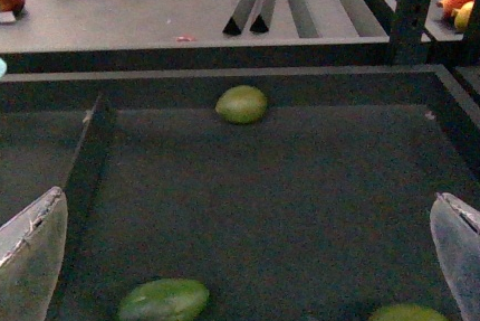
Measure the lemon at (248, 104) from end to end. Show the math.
Real span: about 8.8 cm
Edge pixels: (217, 104), (266, 104)
Apparent span = 266 - 217 = 49 px
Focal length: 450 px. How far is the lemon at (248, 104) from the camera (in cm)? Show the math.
Depth = focal length * real span / apparent span = 450 * 8.8 / 49 = 80.8 cm
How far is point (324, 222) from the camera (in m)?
0.612
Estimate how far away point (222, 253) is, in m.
0.573
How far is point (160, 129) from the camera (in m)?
0.793
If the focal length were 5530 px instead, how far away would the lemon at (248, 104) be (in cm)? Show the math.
Depth = focal length * real span / apparent span = 5530 * 8.8 / 49 = 993.1 cm
